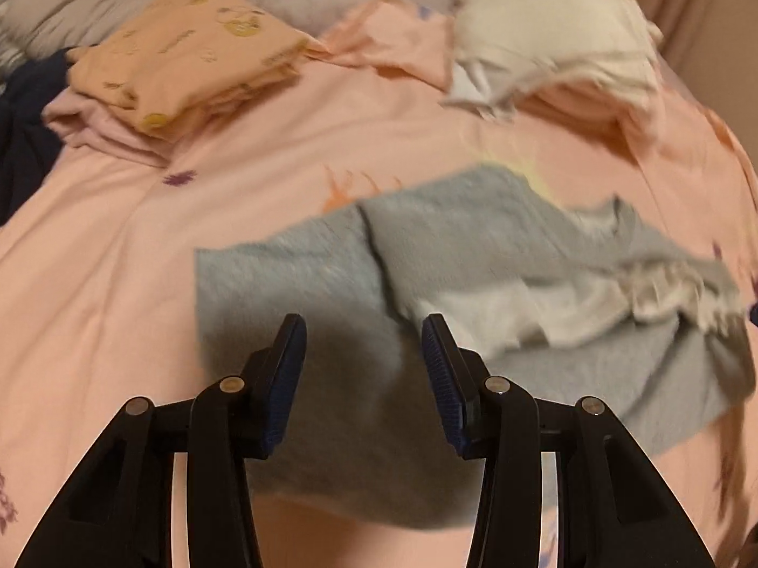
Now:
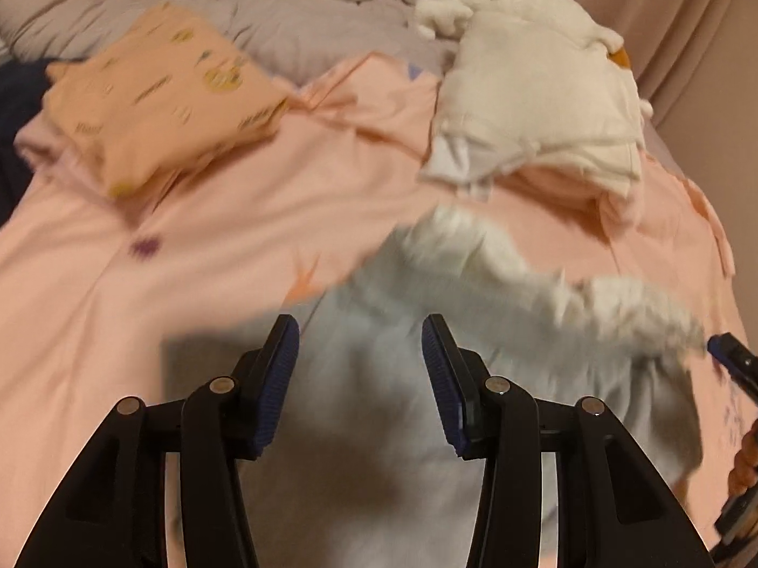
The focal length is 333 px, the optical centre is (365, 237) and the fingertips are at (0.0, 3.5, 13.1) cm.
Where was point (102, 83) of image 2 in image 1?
[126, 47]
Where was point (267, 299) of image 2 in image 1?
[302, 212]
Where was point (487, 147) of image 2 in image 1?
[503, 69]
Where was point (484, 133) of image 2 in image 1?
[498, 57]
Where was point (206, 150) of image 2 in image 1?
[235, 85]
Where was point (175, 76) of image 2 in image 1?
[197, 29]
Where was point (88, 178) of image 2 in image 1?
[119, 129]
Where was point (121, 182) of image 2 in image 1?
[154, 113]
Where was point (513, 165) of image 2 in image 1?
[531, 85]
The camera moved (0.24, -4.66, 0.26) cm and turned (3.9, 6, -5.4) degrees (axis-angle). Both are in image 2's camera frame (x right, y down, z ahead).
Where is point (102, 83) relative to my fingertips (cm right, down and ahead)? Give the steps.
In image 1: (126, 47)
Lens distortion: too large to triangulate
Depth by eye ≈ 18.1 cm
Right of the camera ≈ -21.0 cm
Down from the camera ≈ -12.3 cm
From the fingertips = (right, down, depth) − fingertips = (-21.0, -12.3, 18.1) − (0.0, 3.5, 13.1) = (-21.0, -15.8, 5.0) cm
Between the fingers? no
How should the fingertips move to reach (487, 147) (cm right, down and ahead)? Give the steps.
In image 1: (503, 69)
Lens distortion: too large to triangulate
Depth by eye ≈ 29.6 cm
Right of the camera ≈ 11.8 cm
Down from the camera ≈ -8.7 cm
From the fingertips = (right, down, depth) − fingertips = (11.8, -8.7, 29.6) − (0.0, 3.5, 13.1) = (11.8, -12.2, 16.5) cm
Between the fingers? no
